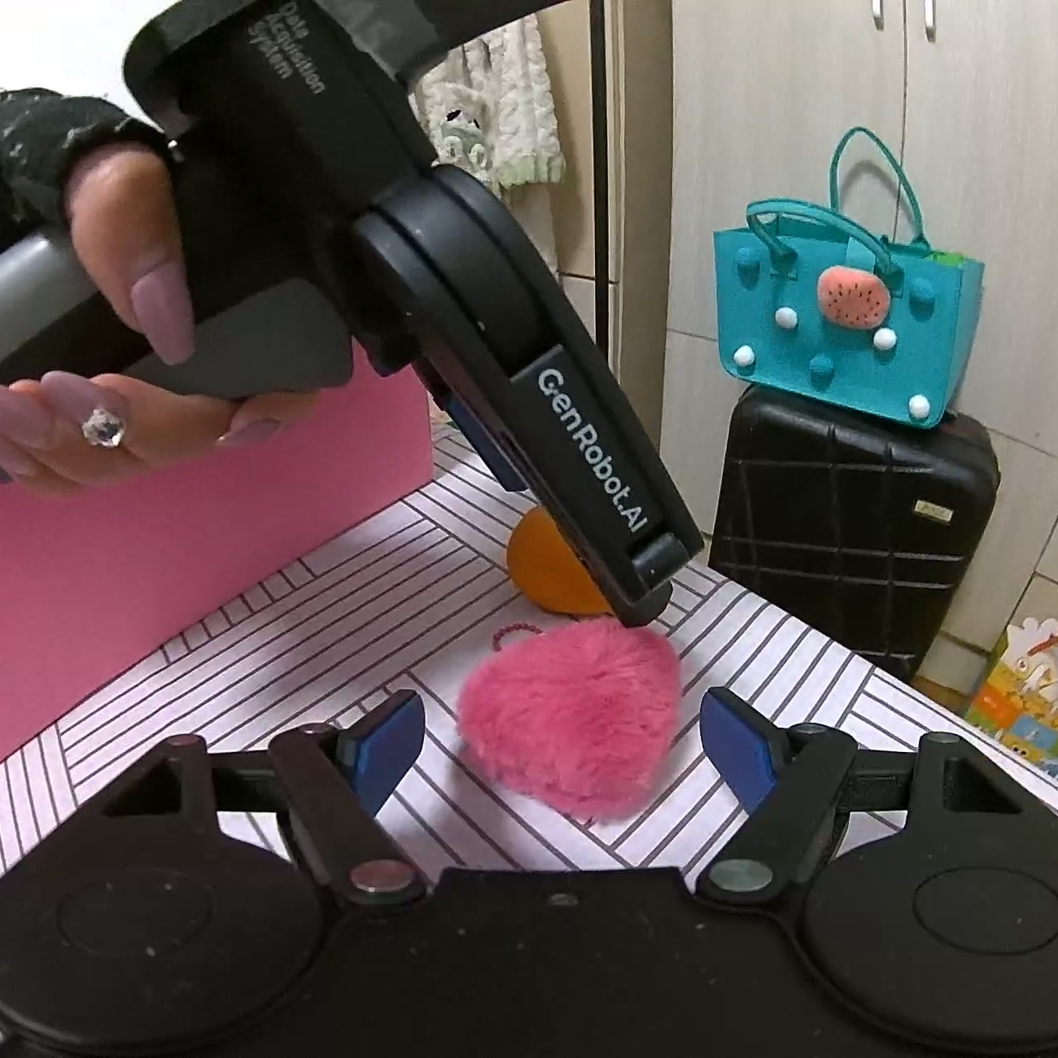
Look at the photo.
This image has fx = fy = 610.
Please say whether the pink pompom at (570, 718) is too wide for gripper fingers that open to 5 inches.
Nope.

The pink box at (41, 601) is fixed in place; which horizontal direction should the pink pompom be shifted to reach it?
left

